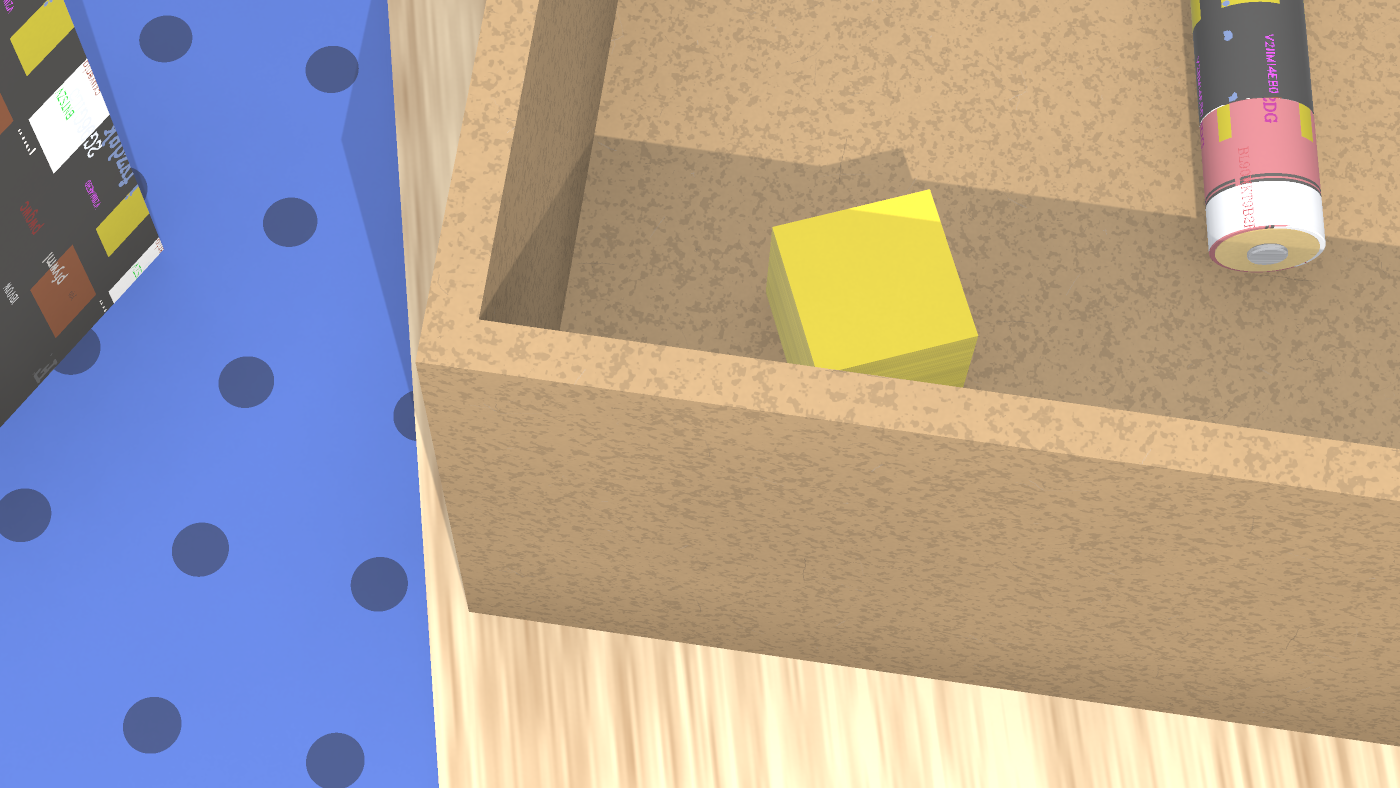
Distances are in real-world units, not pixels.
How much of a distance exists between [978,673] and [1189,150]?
11.3 centimetres

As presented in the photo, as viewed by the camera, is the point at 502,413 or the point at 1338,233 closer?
the point at 502,413

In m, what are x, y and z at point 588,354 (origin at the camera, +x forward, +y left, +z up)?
(0.379, 0.015, 0.005)

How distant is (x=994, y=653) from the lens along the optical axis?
1.532ft

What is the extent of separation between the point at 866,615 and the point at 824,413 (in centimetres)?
8.9

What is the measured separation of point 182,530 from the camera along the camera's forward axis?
495 mm

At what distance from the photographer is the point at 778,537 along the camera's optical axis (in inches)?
16.77

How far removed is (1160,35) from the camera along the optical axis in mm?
531

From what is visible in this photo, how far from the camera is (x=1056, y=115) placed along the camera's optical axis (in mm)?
524

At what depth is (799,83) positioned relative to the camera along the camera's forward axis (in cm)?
52.6

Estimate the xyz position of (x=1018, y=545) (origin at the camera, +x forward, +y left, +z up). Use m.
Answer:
(0.413, -0.048, -0.023)

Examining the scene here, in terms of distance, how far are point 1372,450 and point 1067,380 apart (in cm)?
13.2

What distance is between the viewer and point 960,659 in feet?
1.552

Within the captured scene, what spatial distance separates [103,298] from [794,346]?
127 millimetres

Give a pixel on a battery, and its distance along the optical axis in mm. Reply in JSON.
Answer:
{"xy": [1257, 134], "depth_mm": 500}

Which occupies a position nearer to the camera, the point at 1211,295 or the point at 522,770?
the point at 522,770

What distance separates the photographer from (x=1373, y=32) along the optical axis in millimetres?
532
